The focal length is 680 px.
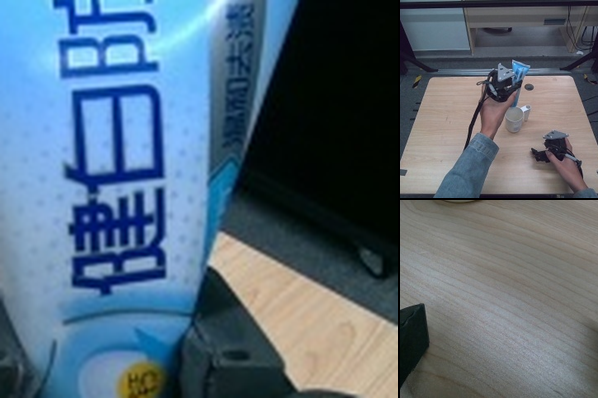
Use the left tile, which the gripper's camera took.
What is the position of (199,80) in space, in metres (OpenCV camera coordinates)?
(0.000, -0.013, 0.080)

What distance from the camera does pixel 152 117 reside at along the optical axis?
7.8 centimetres

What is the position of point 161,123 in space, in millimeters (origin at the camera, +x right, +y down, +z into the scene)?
(-4, -8, 79)

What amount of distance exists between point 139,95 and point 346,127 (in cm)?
115.1

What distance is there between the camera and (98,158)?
0.252ft

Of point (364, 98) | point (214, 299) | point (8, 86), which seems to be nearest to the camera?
point (8, 86)

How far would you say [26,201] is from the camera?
0.249 feet

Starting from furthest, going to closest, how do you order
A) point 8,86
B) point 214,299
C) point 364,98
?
point 364,98 > point 214,299 > point 8,86

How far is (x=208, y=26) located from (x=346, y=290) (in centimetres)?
145.4

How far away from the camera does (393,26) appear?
109.5 cm

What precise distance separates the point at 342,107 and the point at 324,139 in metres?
0.066

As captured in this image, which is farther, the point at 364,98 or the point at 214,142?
the point at 364,98

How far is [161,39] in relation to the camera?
77 mm

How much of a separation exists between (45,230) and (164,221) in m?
0.014

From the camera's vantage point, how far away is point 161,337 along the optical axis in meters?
0.085

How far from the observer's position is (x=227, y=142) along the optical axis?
0.275 feet

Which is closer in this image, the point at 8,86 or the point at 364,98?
the point at 8,86

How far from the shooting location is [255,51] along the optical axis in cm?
8.4

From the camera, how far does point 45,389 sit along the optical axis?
82mm

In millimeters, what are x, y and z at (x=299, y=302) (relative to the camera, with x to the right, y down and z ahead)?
(68, 74, 509)

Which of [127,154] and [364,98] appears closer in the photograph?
[127,154]
